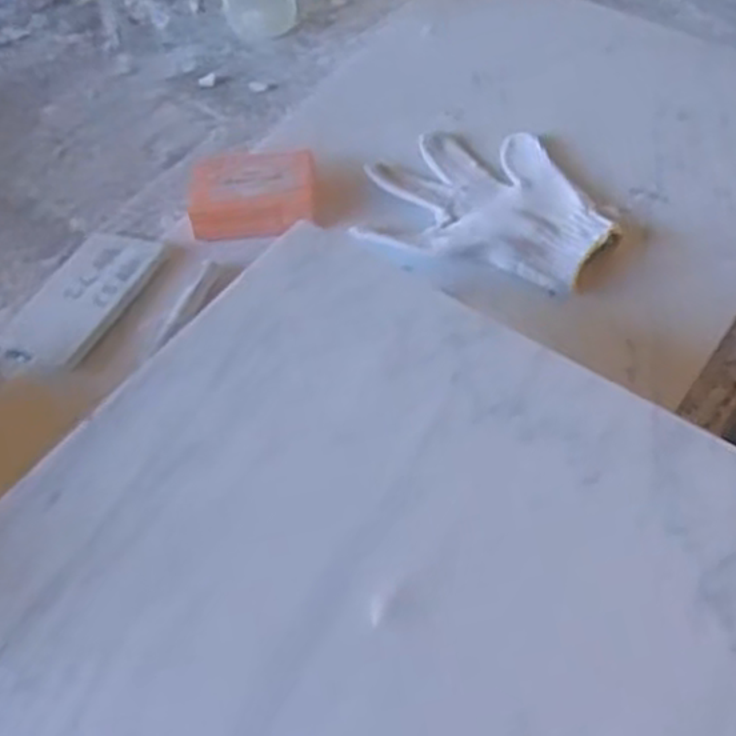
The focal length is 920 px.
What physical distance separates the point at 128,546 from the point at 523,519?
0.201m

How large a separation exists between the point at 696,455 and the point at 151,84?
609 mm

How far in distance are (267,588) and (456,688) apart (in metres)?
0.105

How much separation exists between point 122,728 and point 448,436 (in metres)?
0.216

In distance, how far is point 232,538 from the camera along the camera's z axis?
18.34 inches

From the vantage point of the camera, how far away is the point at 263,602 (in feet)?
1.463

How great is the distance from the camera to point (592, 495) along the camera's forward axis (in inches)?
18.03

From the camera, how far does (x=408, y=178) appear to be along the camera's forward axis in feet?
2.409

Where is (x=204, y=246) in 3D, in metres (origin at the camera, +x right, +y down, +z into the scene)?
(-0.121, -0.087, 0.699)

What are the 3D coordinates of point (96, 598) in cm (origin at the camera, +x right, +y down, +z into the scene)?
(-13.5, 11.6, 45.2)

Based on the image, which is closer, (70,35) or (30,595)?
(30,595)

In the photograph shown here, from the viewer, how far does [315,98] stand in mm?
823

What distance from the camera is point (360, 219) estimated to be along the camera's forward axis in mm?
705

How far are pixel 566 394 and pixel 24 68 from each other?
2.108ft

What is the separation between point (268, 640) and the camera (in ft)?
1.427

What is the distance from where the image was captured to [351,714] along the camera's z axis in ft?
1.352

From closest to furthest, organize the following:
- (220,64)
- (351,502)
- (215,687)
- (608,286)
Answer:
(215,687) < (351,502) < (608,286) < (220,64)

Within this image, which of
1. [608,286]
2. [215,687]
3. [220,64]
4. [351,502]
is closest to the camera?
[215,687]

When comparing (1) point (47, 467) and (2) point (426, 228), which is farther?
(2) point (426, 228)

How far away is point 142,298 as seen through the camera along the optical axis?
0.681 meters

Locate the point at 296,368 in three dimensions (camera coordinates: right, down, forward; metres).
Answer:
(-0.040, 0.003, 0.525)

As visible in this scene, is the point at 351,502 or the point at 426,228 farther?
the point at 426,228

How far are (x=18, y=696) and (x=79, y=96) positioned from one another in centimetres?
59.0
